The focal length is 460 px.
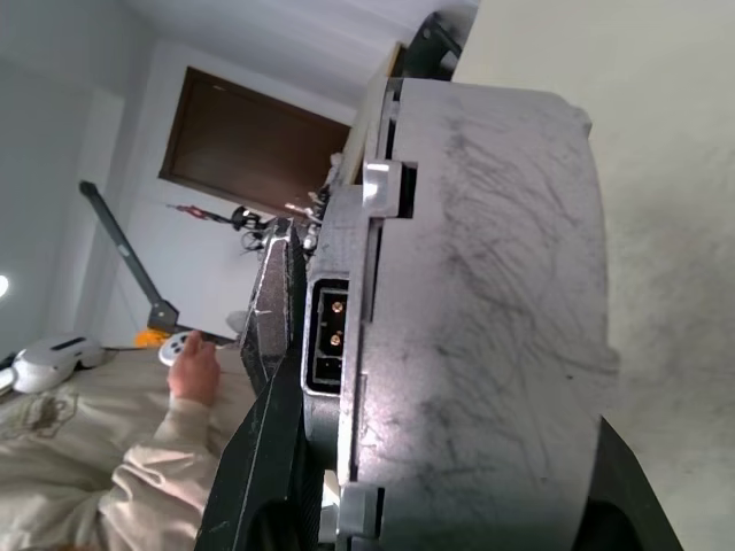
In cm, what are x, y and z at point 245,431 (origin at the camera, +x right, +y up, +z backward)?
(-1.8, -2.4, -6.9)

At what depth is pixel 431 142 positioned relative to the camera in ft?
0.199

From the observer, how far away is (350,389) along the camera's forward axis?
5.5 centimetres

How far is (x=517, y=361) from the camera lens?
0.181 feet

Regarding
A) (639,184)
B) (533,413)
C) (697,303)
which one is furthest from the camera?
(639,184)

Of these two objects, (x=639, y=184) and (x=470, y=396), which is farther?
(x=639, y=184)

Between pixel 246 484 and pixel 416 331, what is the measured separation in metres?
0.032

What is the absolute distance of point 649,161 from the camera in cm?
22.3

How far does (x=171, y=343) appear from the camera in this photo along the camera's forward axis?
79.2 cm

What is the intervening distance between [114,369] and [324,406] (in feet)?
2.864

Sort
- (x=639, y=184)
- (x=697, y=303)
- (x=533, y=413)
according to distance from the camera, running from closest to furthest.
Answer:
(x=533, y=413), (x=697, y=303), (x=639, y=184)

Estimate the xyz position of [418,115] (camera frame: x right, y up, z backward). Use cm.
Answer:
(0.8, 2.3, -6.4)

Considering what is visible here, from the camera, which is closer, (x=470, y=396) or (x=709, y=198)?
(x=470, y=396)

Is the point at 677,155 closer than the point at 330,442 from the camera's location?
No

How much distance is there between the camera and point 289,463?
63 mm

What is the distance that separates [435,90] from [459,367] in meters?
0.041

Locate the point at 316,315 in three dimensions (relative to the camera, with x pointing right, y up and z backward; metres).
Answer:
(-0.007, -0.006, -0.067)

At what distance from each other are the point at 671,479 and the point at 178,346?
754 mm

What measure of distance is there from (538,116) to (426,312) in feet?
0.105

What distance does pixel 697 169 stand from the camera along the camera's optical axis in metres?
0.195

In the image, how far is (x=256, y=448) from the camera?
66mm

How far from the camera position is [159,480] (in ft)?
1.780

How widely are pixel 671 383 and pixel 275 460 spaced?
0.174 m
